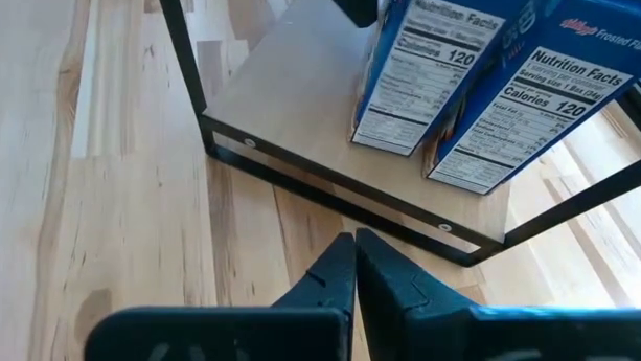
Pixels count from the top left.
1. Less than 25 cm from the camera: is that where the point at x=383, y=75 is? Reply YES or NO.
YES
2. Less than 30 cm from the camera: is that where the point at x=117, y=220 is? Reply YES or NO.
YES
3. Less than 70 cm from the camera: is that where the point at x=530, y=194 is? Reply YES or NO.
YES
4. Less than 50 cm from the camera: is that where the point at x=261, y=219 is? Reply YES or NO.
YES
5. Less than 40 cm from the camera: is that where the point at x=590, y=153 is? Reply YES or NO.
YES
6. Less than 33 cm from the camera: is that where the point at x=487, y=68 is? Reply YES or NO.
YES
